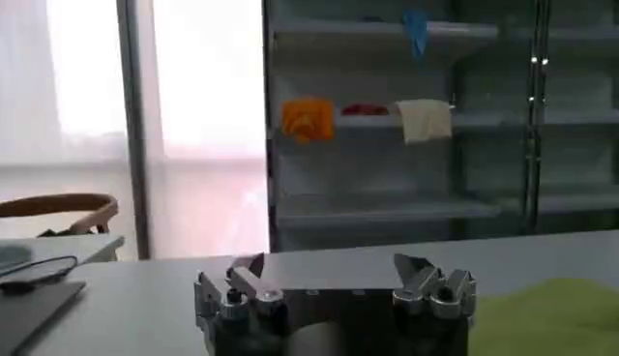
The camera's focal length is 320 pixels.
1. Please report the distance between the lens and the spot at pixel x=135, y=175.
165.7 centimeters.
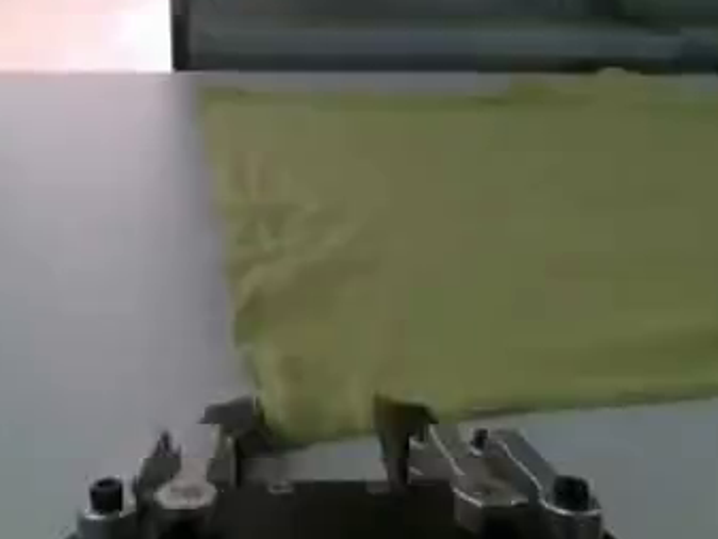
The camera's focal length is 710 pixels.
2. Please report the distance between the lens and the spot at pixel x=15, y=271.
29.8 centimeters.
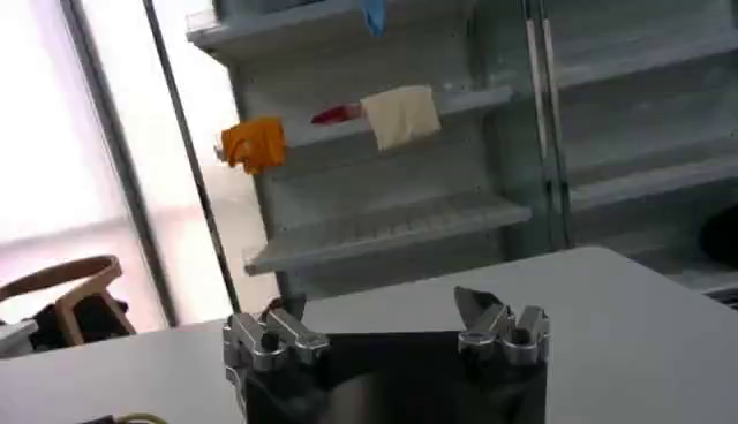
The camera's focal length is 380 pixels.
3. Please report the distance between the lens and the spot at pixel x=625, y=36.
140.3 centimeters.
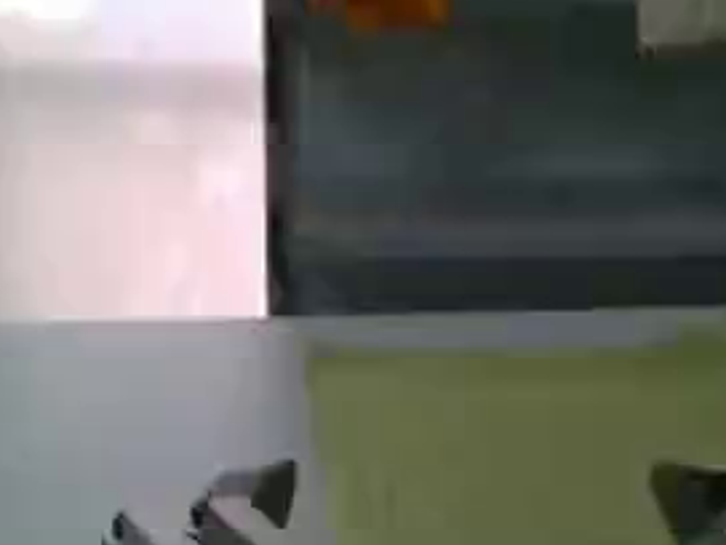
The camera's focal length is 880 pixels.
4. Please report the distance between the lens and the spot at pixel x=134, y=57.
171.1 centimeters.
